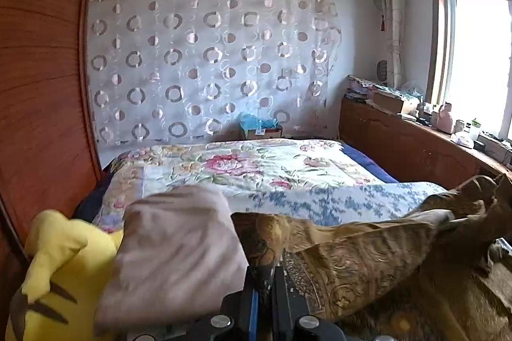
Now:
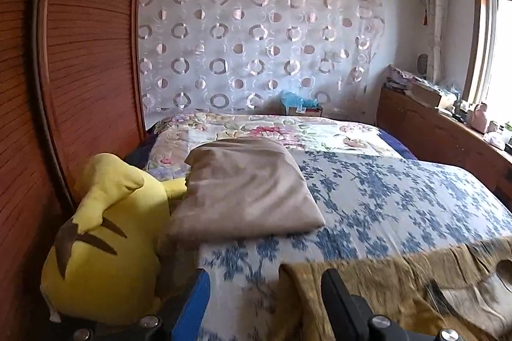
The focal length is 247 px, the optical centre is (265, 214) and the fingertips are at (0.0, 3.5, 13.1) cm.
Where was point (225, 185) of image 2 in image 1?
[151, 259]
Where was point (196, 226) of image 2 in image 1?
[118, 317]
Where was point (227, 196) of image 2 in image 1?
[151, 276]
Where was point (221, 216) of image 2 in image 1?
[144, 303]
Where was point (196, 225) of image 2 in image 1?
[118, 316]
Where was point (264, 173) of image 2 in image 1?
[193, 241]
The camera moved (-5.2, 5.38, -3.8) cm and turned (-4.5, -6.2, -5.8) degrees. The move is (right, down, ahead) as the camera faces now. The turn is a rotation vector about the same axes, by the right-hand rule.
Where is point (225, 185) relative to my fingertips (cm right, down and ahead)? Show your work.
Same point in image 1: (151, 259)
Lens distortion: too large to triangulate
Depth by eye ≈ 29.5 cm
Right of the camera = (x - centre x) × depth / focal length = (225 - 265) × 29.5 / 247 = -4.8 cm
Down from the camera = (y - centre y) × depth / focal length = (185 - 214) × 29.5 / 247 = -3.5 cm
Offset = (right, down, depth) - fingertips = (-4.8, -3.5, 29.5) - (0.0, 3.5, 13.1) = (-4.8, -7.0, 16.4) cm
Would closing now pinch that exact spot? no
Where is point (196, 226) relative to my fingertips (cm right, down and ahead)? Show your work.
Same point in image 1: (118, 317)
Lens distortion: too large to triangulate
Depth by eye ≈ 24.7 cm
Right of the camera ≈ -7.1 cm
Down from the camera ≈ 1.2 cm
Offset = (right, down, depth) - fingertips = (-7.1, 1.2, 24.7) - (0.0, 3.5, 13.1) = (-7.1, -2.3, 11.6) cm
Would closing now pinch that exact spot? no
